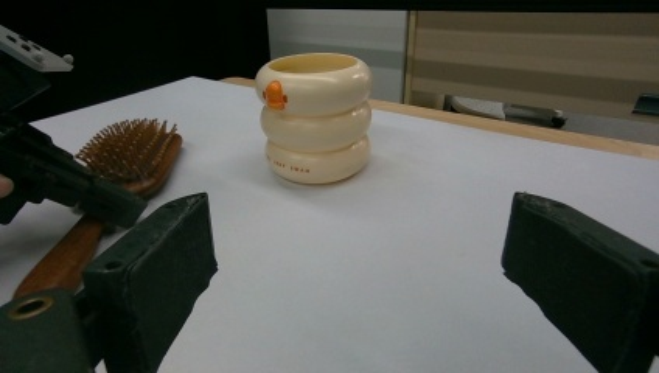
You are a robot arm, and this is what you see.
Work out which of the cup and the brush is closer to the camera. The cup.
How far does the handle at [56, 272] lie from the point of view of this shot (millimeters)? 207 mm.
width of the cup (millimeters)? 97 mm.
